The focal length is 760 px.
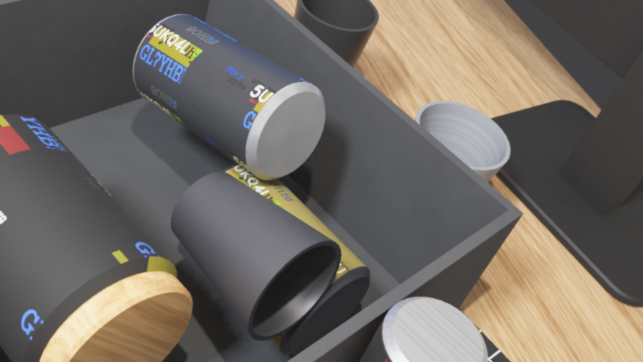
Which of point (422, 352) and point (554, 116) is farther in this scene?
point (554, 116)

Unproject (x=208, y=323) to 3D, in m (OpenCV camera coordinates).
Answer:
(-0.072, 0.091, 0.483)

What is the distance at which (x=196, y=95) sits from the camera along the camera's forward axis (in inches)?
18.28

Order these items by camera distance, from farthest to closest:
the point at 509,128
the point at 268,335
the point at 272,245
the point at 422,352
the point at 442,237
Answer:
the point at 509,128
the point at 442,237
the point at 268,335
the point at 272,245
the point at 422,352

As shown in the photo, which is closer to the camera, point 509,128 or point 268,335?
point 268,335

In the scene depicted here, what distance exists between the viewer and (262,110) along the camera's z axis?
436 mm

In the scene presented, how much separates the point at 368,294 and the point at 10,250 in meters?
0.257

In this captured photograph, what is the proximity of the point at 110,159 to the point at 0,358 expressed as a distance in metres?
0.176

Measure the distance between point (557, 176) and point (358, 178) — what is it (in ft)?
0.769

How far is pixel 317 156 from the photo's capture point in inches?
22.32

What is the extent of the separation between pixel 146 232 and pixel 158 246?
0.045 feet

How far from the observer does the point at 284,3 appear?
0.781 m

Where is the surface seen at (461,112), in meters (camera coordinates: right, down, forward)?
(0.111, -0.054, 0.604)

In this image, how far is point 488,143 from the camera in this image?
23.65 inches

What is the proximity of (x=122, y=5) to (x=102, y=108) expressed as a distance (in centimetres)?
9.4

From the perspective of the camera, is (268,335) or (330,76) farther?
(330,76)

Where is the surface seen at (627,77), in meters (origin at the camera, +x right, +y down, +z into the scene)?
(0.246, -0.083, 0.611)

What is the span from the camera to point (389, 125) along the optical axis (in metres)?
0.504

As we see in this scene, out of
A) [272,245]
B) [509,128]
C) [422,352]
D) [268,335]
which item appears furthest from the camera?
[509,128]

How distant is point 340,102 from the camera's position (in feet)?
1.736

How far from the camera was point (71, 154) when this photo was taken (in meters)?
0.424

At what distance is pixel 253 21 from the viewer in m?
0.565

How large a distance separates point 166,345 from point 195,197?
8.1 cm
